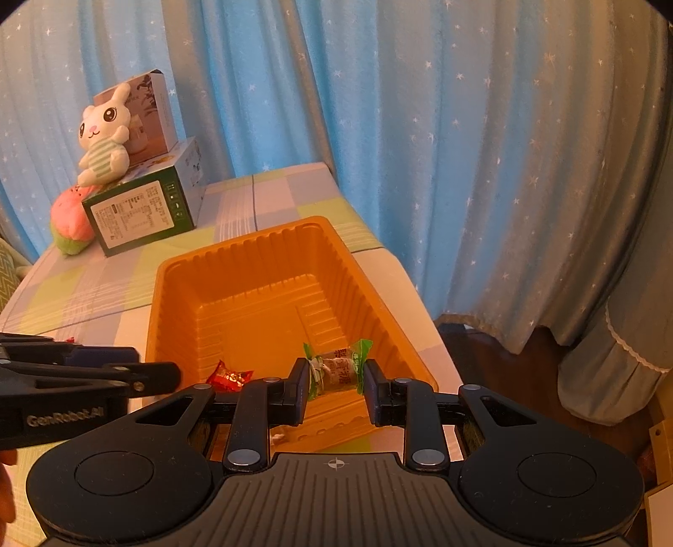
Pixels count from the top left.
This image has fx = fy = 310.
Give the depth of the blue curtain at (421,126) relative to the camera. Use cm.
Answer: 64.8
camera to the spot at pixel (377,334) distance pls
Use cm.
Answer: 25.1
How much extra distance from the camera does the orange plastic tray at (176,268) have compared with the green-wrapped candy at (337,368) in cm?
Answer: 20.2
